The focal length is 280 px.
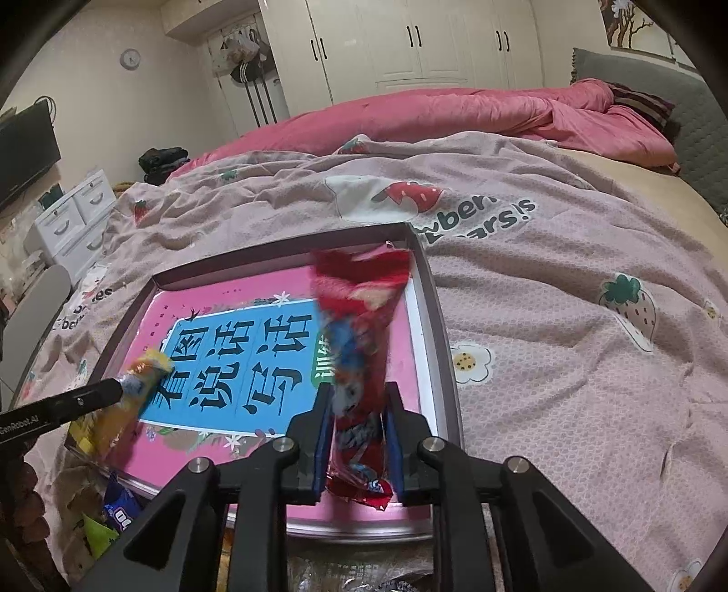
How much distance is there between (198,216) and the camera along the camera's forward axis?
38.7cm

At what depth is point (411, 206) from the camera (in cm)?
27.3

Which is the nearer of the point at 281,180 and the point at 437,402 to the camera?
the point at 437,402

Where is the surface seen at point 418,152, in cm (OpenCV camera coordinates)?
(9.2, -26.6, 38.6)

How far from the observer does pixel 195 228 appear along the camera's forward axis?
373mm

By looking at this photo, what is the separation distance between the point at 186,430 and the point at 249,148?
61.8cm

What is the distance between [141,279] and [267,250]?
0.778 ft

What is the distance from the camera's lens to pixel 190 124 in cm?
185.9

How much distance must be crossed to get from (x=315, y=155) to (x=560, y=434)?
0.610 metres

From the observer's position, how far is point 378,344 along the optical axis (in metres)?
0.089

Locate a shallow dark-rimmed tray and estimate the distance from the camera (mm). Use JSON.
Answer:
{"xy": [436, 318], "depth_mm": 155}

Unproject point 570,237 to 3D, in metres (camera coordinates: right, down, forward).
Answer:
(0.179, -0.069, 0.182)

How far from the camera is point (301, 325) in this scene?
206mm

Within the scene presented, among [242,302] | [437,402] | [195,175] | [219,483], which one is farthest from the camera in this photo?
[195,175]

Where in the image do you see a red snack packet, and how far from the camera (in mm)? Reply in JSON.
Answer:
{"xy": [359, 345], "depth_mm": 88}

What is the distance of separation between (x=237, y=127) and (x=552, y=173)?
3.415 metres

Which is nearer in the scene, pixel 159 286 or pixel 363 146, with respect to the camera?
pixel 159 286

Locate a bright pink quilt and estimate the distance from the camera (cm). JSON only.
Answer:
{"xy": [409, 114], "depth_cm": 50.5}

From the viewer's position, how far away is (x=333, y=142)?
509mm

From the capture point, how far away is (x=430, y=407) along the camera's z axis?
0.142m
